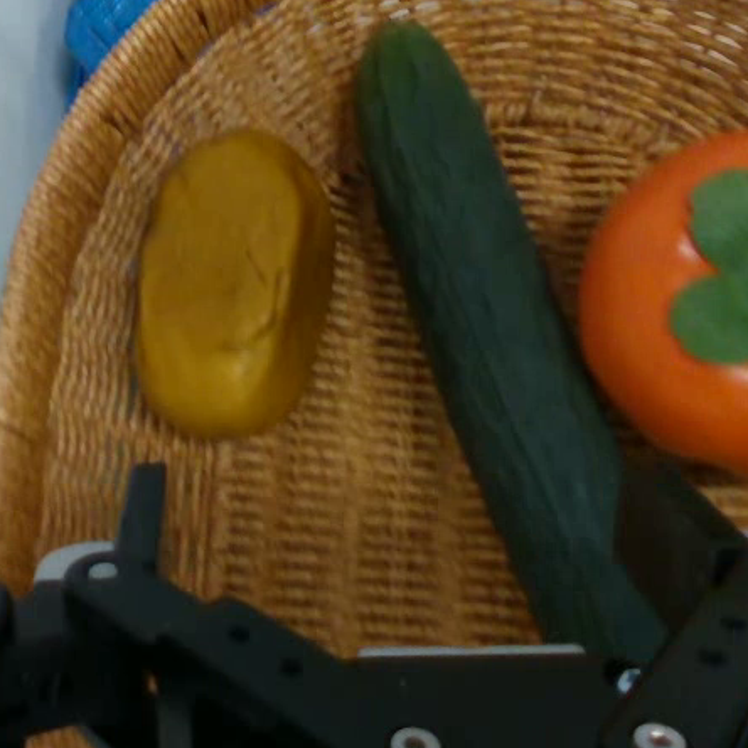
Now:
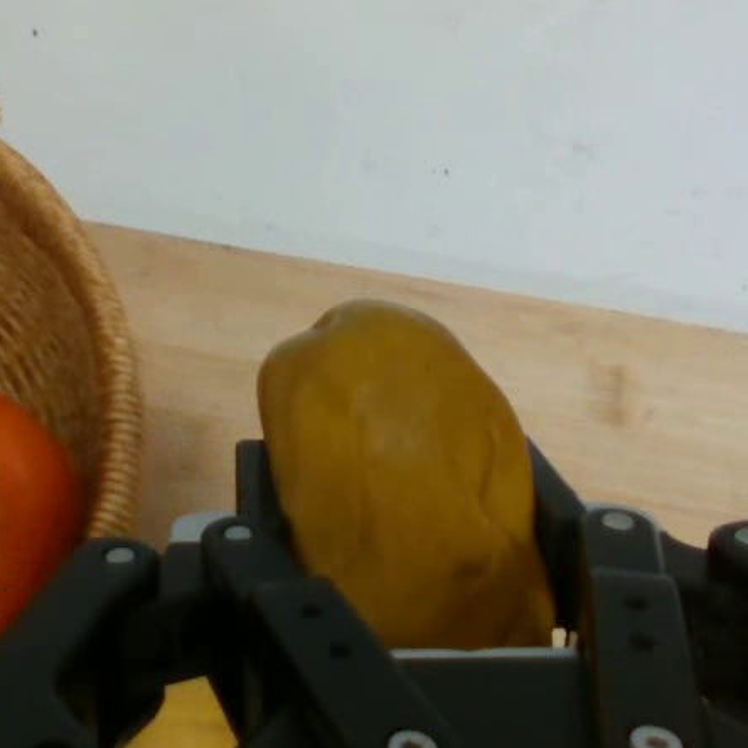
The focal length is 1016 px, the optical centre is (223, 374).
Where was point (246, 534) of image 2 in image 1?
on the gripper
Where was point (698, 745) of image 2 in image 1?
on the gripper
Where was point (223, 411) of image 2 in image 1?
out of view
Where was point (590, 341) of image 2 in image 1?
out of view
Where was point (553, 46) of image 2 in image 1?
out of view
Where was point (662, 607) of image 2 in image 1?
on the gripper
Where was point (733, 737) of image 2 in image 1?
on the gripper
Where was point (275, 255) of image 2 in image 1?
out of view
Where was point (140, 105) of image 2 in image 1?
out of view
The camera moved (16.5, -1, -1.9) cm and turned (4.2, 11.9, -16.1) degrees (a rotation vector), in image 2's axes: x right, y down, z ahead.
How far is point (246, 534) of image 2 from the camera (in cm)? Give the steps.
Match in image 1: it moves with the camera, so can't triangulate
Depth ~ 14.7 cm
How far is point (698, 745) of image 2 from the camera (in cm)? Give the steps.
Match in image 1: it moves with the camera, so can't triangulate
Depth ~ 9.2 cm
